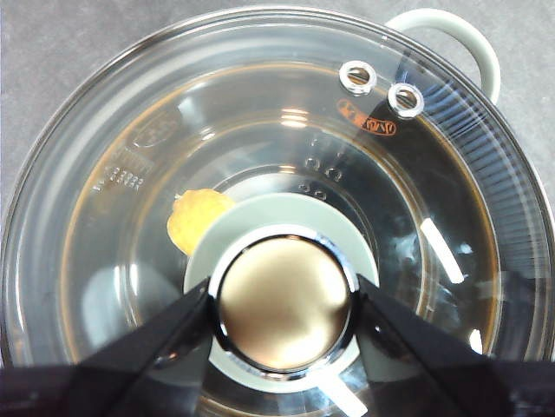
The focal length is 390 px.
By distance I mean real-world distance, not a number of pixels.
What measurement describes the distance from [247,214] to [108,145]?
0.284 feet

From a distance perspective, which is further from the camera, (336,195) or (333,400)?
(336,195)

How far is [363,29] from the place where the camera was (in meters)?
0.180

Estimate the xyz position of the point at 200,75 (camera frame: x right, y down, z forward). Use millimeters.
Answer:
(-38, -62, 182)

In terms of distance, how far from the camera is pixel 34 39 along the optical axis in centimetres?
32.4

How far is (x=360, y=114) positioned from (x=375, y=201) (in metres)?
0.054

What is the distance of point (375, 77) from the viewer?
18.8cm

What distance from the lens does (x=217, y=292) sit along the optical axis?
0.113 meters

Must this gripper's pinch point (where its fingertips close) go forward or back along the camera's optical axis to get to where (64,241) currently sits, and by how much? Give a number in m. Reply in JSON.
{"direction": "forward", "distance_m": 0.039}

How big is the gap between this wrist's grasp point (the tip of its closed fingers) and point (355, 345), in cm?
3.1

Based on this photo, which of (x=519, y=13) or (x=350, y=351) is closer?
(x=350, y=351)

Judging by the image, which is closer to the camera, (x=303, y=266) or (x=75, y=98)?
(x=303, y=266)

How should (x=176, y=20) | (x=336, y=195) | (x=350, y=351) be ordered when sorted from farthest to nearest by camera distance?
(x=176, y=20)
(x=336, y=195)
(x=350, y=351)

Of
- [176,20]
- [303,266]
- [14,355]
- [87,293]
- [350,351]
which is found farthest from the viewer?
[176,20]

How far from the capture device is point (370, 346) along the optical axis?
115mm

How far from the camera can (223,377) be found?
171 mm

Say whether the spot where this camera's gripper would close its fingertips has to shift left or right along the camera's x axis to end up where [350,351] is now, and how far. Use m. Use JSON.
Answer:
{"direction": "right", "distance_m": 0.023}

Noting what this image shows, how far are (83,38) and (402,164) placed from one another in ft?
0.917

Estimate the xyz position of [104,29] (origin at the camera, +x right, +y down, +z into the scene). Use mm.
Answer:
(-147, -147, 324)

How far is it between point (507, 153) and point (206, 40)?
0.144 m

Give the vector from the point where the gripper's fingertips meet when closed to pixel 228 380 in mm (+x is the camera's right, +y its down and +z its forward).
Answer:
(-24, 48, 39)

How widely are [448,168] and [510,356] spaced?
3.57 inches

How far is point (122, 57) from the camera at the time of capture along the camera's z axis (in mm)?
165

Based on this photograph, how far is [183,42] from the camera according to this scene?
17.1 cm

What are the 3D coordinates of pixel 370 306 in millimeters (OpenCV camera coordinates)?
(24, 27, 111)

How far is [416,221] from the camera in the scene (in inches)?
8.42

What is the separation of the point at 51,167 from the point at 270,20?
0.112 m
